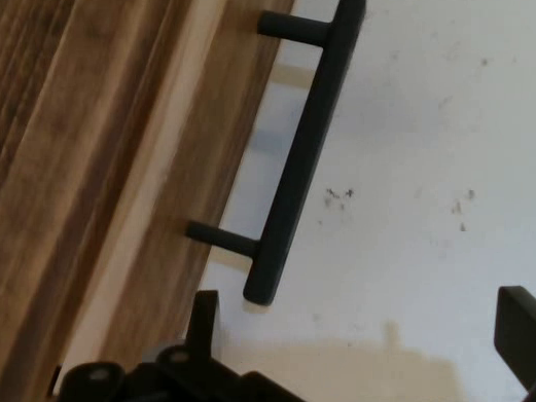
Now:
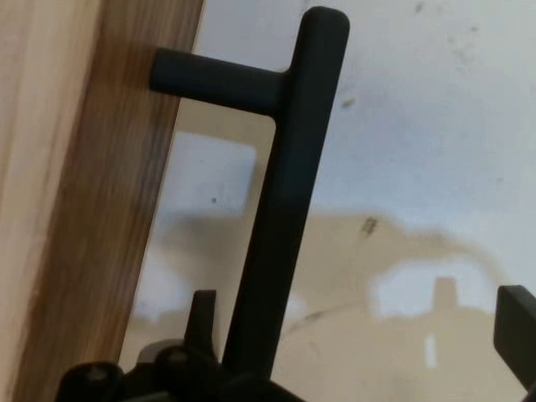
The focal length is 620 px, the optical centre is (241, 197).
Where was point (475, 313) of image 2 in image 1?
out of view
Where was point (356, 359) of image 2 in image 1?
out of view
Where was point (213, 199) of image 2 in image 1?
out of view
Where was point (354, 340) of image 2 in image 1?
out of view
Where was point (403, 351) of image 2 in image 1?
out of view
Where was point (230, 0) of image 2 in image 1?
out of view
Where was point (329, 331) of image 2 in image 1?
out of view
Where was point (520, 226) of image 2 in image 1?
out of view
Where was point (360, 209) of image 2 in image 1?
out of view
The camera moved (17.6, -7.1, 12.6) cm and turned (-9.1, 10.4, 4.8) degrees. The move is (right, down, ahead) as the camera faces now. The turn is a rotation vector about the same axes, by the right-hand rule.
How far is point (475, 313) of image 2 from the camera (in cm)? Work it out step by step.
Match in image 1: out of view, so can't triangulate
Depth: about 24.0 cm
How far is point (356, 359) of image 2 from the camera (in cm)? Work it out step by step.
Match in image 1: out of view, so can't triangulate
Depth: about 24.1 cm
